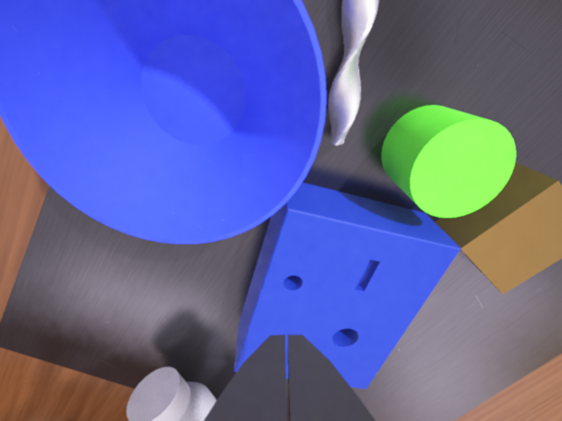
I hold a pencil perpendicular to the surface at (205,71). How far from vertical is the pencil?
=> roughly 0°
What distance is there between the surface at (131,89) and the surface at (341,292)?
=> roughly 11 centimetres
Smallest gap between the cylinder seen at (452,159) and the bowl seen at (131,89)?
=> roughly 4 centimetres
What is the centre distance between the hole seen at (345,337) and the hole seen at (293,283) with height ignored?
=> roughly 4 centimetres
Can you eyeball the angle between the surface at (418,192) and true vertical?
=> roughly 90°
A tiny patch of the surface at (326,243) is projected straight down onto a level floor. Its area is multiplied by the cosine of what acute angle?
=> roughly 0°
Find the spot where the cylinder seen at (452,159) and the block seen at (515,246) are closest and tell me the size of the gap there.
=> roughly 2 centimetres
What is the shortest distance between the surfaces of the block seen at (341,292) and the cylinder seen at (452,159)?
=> roughly 1 centimetre
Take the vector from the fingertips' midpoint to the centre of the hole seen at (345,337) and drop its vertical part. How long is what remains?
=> roughly 4 centimetres
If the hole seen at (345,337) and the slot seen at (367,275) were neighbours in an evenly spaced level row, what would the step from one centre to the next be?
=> roughly 4 centimetres
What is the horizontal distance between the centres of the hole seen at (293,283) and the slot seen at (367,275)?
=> roughly 3 centimetres
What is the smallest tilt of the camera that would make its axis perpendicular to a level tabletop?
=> roughly 28°
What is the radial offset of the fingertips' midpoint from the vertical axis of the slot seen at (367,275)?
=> roughly 3 centimetres
